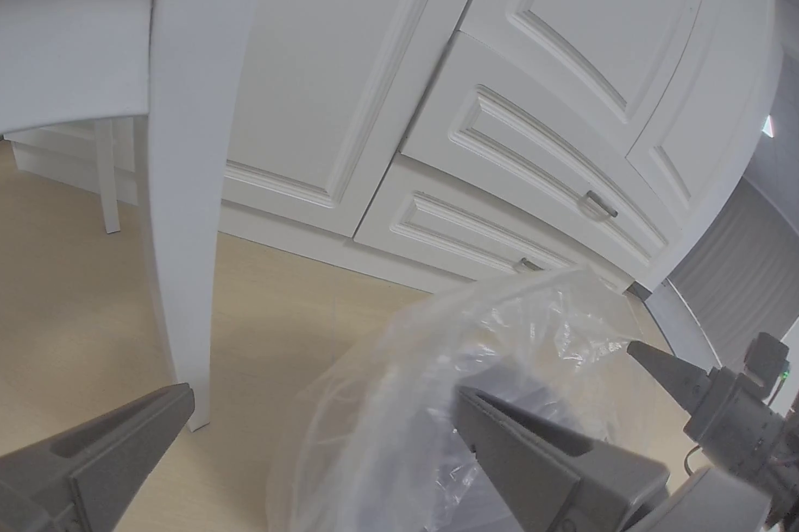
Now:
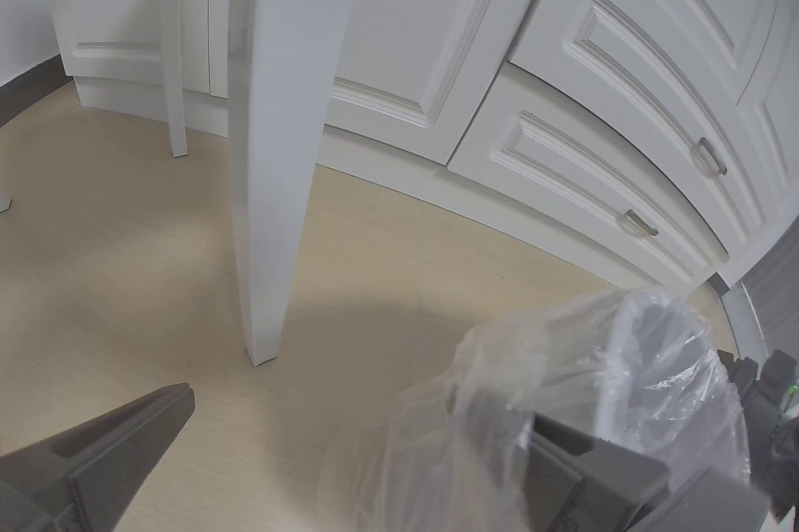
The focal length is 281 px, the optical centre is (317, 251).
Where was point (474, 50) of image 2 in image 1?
[371, 144]
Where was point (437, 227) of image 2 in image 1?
[348, 290]
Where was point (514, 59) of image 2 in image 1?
[404, 150]
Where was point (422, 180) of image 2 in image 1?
[333, 250]
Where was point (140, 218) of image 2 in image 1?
[78, 297]
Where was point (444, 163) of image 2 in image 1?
[350, 236]
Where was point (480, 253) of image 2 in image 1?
[388, 310]
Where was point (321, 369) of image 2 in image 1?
[248, 429]
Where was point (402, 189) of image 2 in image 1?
[316, 257]
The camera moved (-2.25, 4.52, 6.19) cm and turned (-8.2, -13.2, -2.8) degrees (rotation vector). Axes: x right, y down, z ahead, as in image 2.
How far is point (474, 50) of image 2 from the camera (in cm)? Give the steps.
Match in image 1: (371, 144)
Lens distortion: too large to triangulate
Estimated depth ≈ 27.0 cm
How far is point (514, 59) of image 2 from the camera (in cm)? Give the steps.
Match in image 1: (404, 150)
Lens distortion: too large to triangulate
Estimated depth ≈ 25.2 cm
